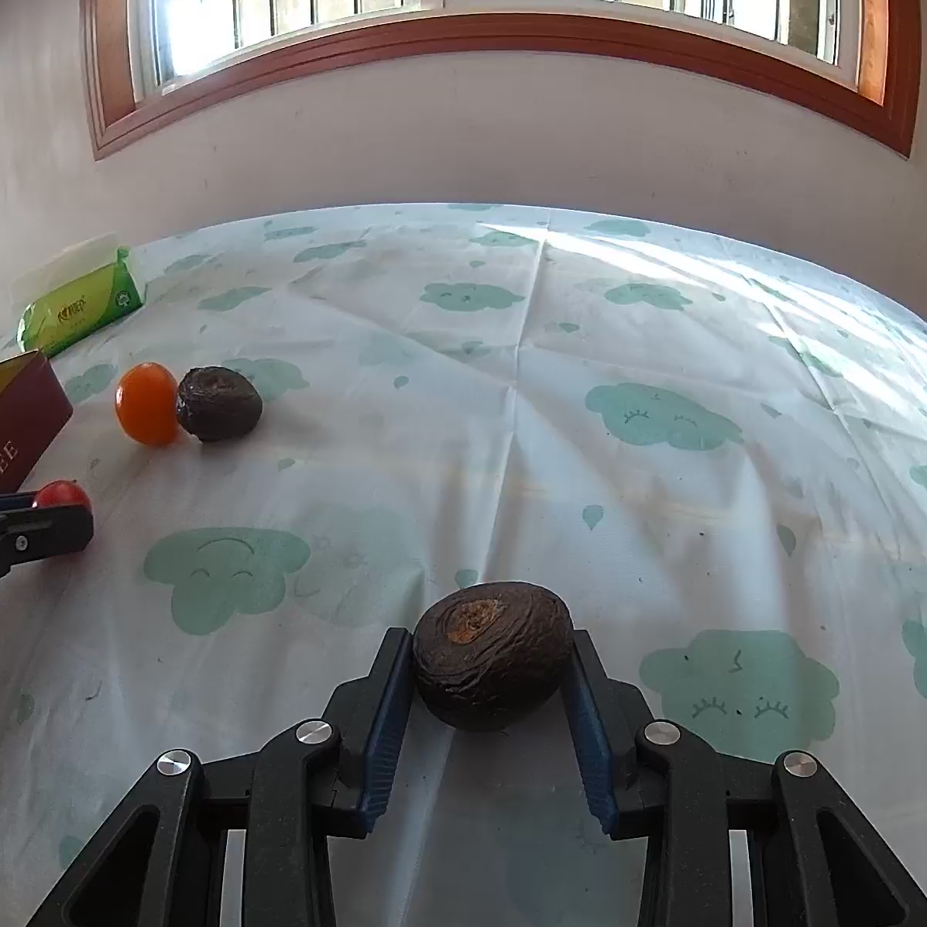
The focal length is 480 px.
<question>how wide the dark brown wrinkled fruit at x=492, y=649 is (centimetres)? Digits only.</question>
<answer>3.6</answer>
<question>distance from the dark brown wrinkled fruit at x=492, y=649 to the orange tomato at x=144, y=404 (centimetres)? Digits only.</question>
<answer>18.6</answer>
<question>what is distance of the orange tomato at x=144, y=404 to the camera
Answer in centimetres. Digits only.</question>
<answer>17.0</answer>
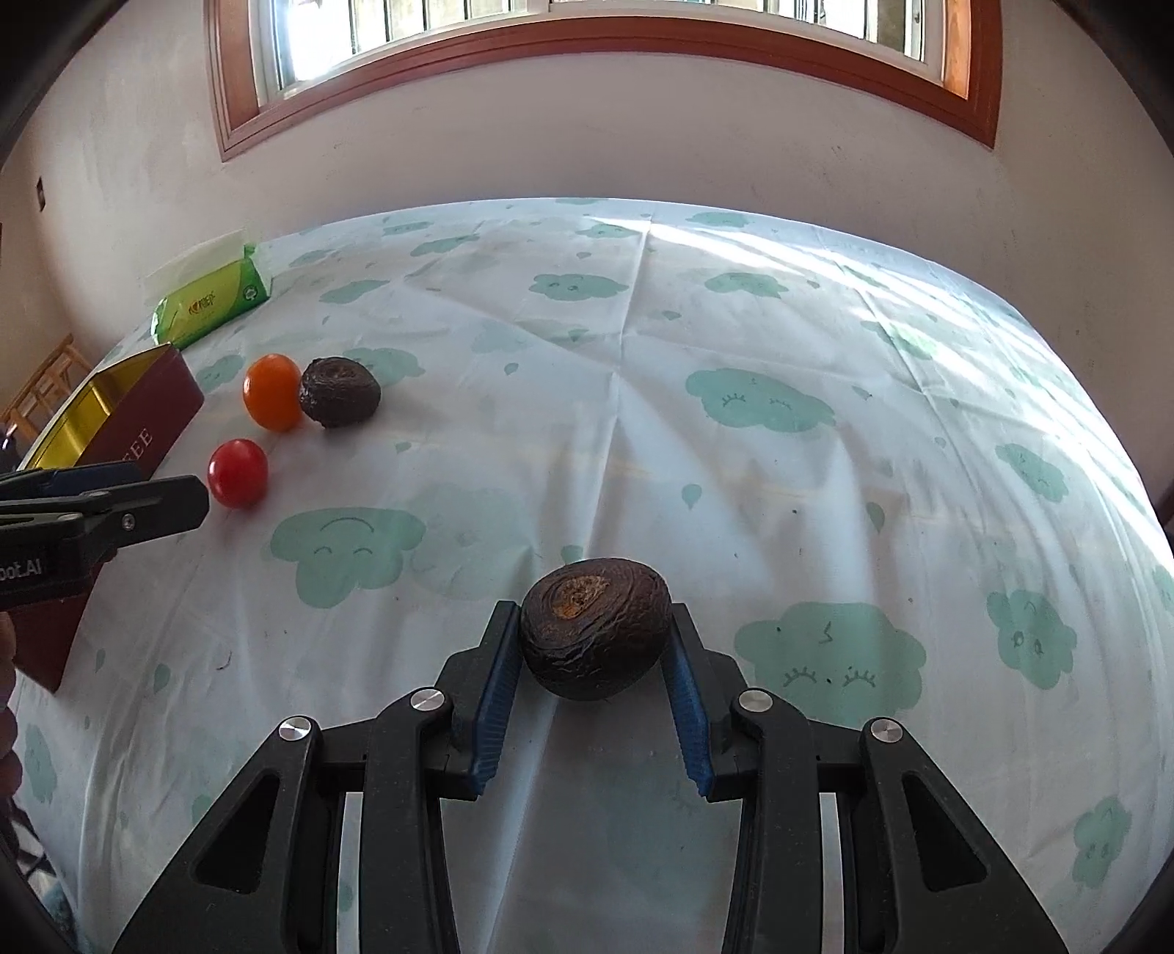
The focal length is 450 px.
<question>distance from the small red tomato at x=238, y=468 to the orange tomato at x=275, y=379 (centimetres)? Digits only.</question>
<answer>5.1</answer>
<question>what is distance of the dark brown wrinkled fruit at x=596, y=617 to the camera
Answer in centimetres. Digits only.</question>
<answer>10.1</answer>
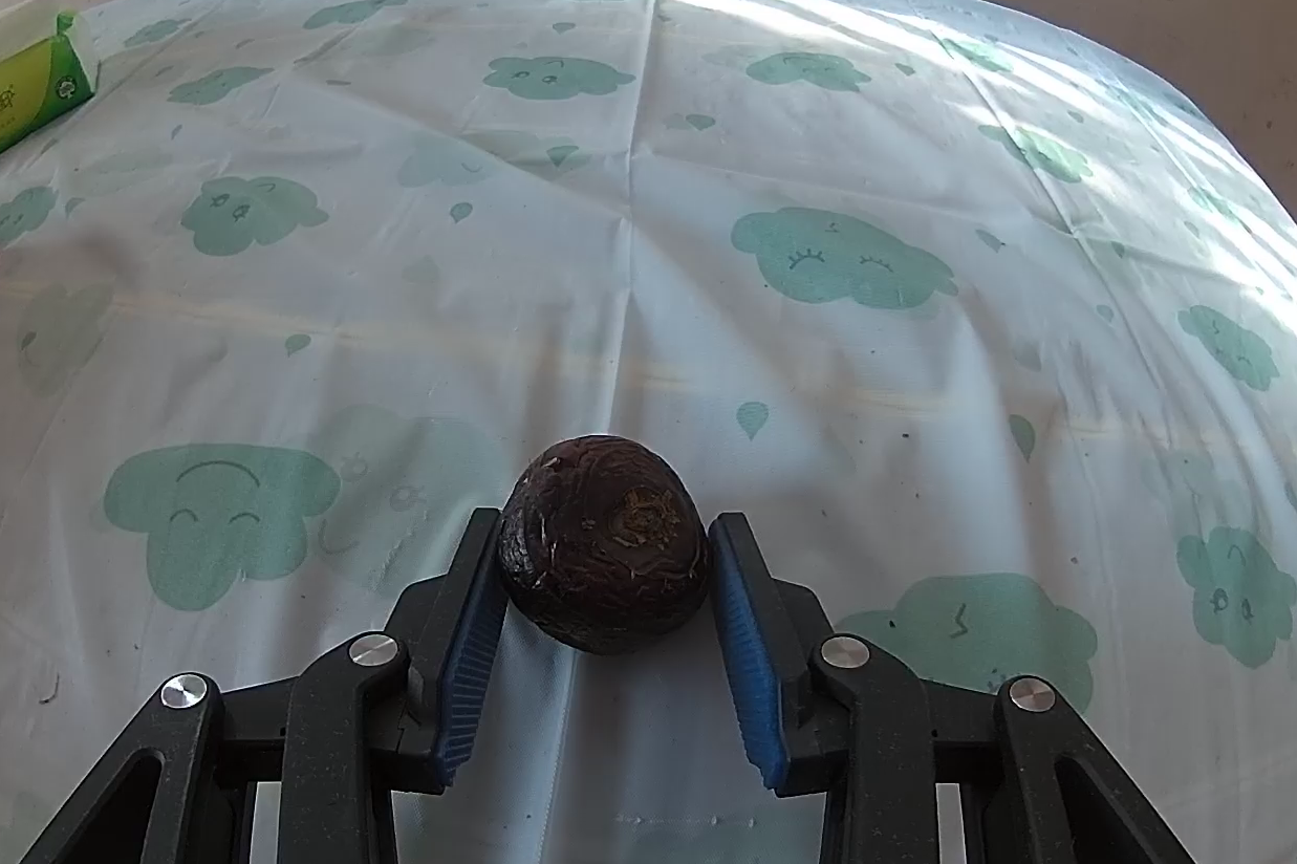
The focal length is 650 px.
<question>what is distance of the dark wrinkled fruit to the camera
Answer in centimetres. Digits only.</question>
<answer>10.3</answer>
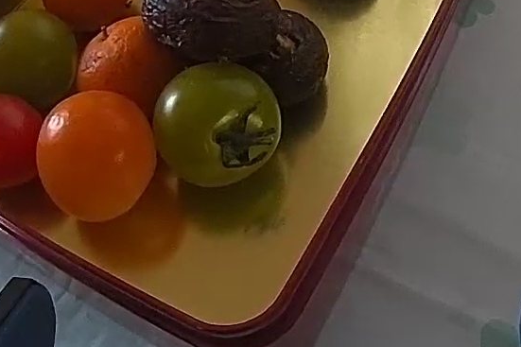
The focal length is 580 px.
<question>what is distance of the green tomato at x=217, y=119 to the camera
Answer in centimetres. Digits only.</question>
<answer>15.7</answer>
